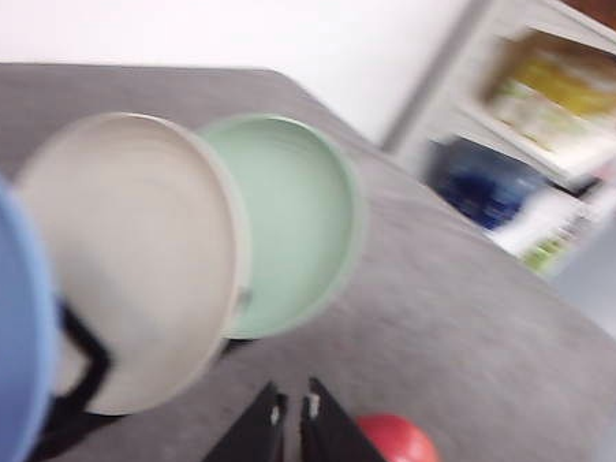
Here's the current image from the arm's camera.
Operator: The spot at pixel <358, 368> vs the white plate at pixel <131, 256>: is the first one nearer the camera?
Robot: no
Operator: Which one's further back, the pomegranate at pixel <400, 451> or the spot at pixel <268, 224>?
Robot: Probably the spot at pixel <268, 224>.
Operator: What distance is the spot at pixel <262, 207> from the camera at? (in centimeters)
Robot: The depth is 57.5 cm.
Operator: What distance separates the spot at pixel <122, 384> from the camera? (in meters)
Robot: Its depth is about 0.426 m.
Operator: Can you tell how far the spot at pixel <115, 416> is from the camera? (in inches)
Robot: 17.8 in.
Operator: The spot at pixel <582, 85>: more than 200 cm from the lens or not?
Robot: no
